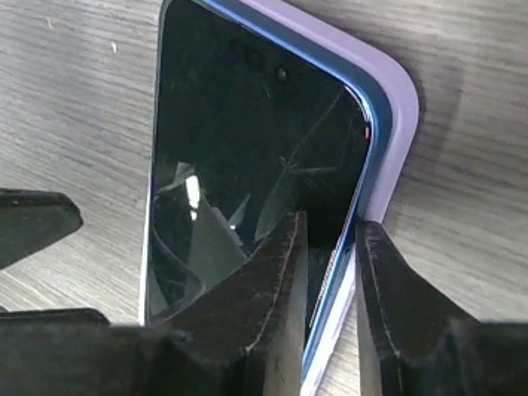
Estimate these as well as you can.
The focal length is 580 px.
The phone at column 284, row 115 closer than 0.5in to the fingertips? No
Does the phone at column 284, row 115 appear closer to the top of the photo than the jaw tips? Yes
